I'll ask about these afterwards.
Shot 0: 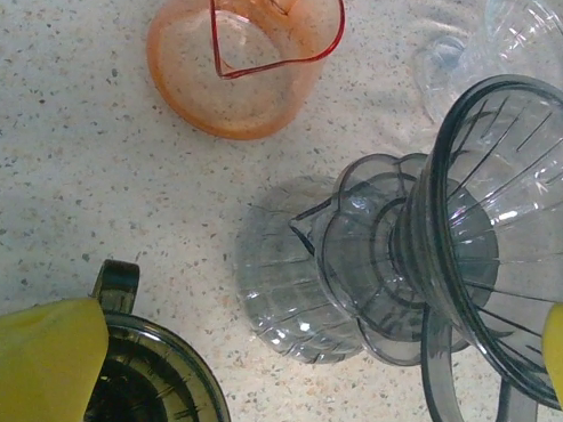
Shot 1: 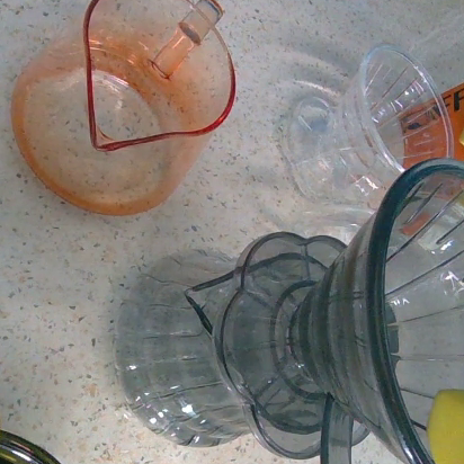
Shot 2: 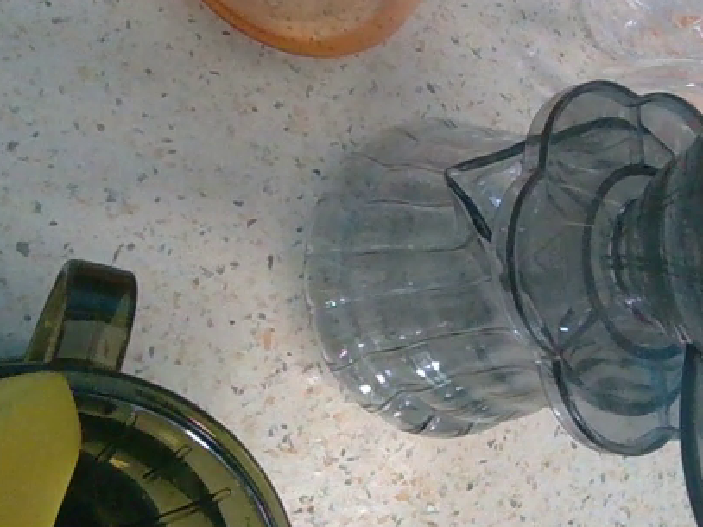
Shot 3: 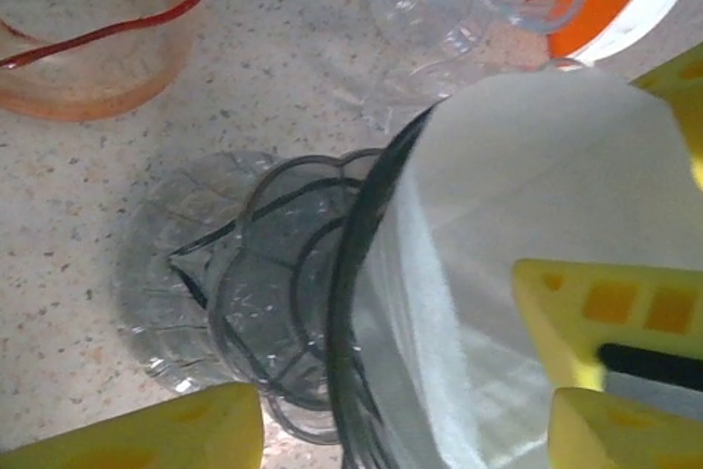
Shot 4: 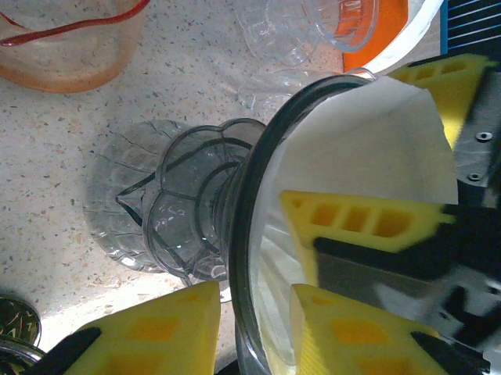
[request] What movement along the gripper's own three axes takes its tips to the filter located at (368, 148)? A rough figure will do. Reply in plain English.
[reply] The displacement from the fingertips to the filter located at (368, 148) in the end-effector frame is 5 centimeters right, 3 centimeters up and 5 centimeters forward.
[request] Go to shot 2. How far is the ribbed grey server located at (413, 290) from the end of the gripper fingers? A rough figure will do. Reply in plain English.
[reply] The ribbed grey server located at (413, 290) sits 9 centimeters from the gripper's fingertips.
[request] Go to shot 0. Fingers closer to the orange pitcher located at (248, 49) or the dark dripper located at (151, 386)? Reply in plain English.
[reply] Of the dark dripper located at (151, 386) and the orange pitcher located at (248, 49), the one the claw is nearest to is the dark dripper.
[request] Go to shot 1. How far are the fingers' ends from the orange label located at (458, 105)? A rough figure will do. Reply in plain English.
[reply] The separation between the fingertips and the orange label located at (458, 105) measures 40 centimeters.
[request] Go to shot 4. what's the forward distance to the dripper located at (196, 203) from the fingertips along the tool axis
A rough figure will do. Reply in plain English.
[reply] The approach-axis offset between the TCP and the dripper located at (196, 203) is 6 centimeters.
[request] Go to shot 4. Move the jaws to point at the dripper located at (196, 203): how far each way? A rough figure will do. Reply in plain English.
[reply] The alignment correction needed for the dripper located at (196, 203) in the tool frame is 3 centimeters left and 0 centimeters up.
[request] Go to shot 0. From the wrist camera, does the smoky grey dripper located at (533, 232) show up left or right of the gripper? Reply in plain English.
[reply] To reach the smoky grey dripper located at (533, 232), the hand has to go right.
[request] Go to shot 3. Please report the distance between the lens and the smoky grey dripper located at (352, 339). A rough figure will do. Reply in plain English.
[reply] Along the camera's viewing axis, the smoky grey dripper located at (352, 339) is 11 centimeters out.
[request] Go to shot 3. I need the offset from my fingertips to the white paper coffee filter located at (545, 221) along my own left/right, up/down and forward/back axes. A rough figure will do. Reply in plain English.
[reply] In gripper coordinates, the offset from the fingertips to the white paper coffee filter located at (545, 221) is 3 centimeters right, 1 centimeter up and 5 centimeters forward.
